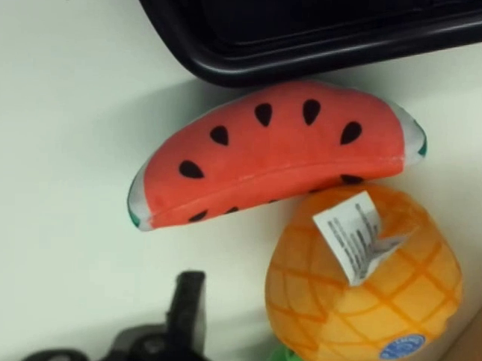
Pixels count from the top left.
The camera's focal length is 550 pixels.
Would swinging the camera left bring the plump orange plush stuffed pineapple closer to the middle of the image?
no
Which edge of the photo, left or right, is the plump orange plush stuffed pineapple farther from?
left
